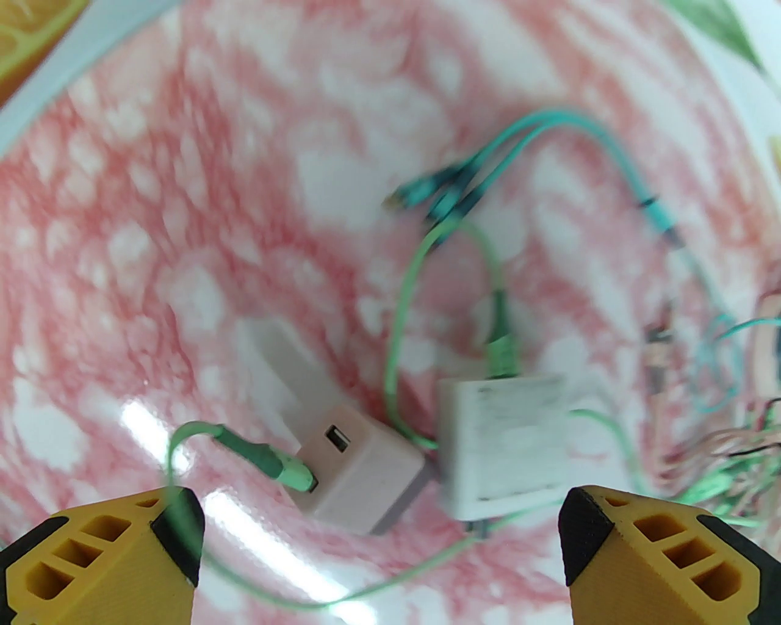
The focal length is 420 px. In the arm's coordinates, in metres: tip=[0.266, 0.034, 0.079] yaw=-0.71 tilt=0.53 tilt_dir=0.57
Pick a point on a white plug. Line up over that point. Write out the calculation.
White plug: pixel (504, 442)
Going straight down, the gripper lands at: (325, 429)
Gap right in the image ≈ 0.064 m
Gap up in the image ≈ -0.001 m
Image right, in the arm's axes = (cos(yaw), sin(yaw)) = (cos(-0.71), sin(-0.71)) = (0.758, -0.652)
Image up, in the arm's axes = (-sin(yaw), cos(yaw)) = (0.652, 0.758)
Move = gap right · image right + gap up · image up = 0.064 · (0.758, -0.652) + (-0.001) · (0.652, 0.758) = (0.048, -0.042) m
New position = tip + move = (0.266, 0.034) + (0.048, -0.042) = (0.314, -0.008) m
Distance to move = √(0.048² + (-0.042)²) = 0.064 m
Lined up before the move (within 0.02 m)? 0.064 ≥ 0.02, so no
